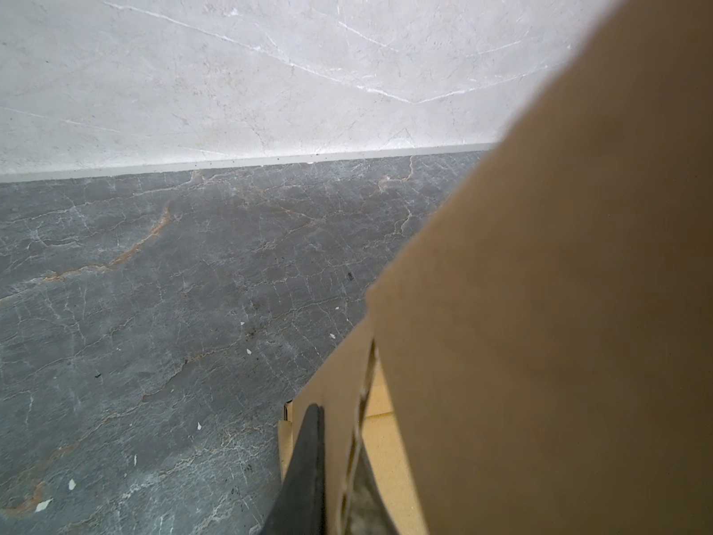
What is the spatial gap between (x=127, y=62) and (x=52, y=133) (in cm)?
10.8

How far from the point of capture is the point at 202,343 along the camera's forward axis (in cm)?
23.5

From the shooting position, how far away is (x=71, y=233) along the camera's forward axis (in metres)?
0.251

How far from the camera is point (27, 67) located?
230 mm

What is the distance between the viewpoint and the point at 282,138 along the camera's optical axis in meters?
0.389

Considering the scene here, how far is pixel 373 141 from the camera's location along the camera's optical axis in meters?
0.457

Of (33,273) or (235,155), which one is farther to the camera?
(235,155)

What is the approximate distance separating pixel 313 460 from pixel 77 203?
13.48 inches

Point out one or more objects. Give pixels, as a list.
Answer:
- box [551, 277]

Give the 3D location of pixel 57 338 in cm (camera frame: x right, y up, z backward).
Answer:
(-22.4, -5.0, -20.7)

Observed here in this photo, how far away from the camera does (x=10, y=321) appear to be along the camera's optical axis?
20.4 centimetres

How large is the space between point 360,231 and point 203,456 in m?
0.242

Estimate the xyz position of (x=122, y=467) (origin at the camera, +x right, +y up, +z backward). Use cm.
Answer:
(-14.9, -11.8, -18.3)

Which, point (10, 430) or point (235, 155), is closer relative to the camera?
point (10, 430)

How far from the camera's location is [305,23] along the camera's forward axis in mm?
299

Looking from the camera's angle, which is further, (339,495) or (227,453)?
(227,453)

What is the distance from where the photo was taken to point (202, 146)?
0.346 metres

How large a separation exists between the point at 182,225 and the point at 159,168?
0.086 metres
